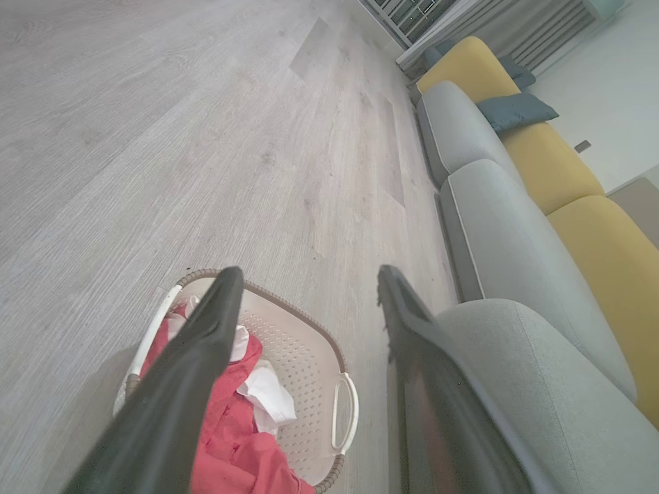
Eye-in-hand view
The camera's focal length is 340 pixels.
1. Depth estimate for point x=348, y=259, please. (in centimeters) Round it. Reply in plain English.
From where the picture was taken, point x=348, y=259 is about 101 cm away.
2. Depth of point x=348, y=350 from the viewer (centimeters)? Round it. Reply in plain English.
The depth of point x=348, y=350 is 81 cm.
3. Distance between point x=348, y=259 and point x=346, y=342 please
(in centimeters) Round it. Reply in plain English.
In the real scene, point x=348, y=259 and point x=346, y=342 are separated by 27 cm, point to point.
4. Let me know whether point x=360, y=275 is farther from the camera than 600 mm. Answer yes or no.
yes
